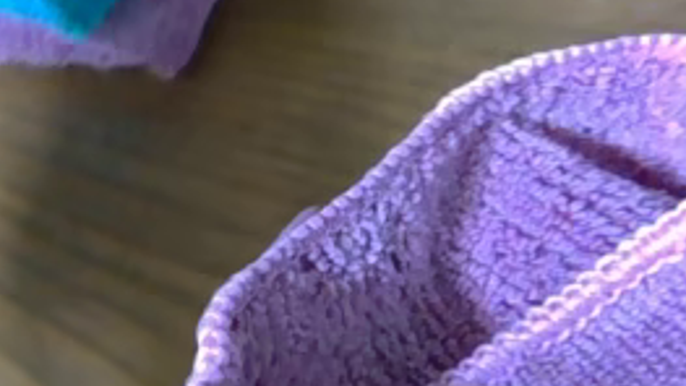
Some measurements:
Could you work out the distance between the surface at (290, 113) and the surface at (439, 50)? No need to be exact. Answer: 0.04 meters
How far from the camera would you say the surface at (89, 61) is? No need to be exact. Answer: 0.23 meters
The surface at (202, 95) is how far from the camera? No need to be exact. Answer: 0.22 meters
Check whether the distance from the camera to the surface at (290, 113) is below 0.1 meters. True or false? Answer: false
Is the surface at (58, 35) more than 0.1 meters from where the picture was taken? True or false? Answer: true
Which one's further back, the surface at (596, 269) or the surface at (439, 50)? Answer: the surface at (439, 50)
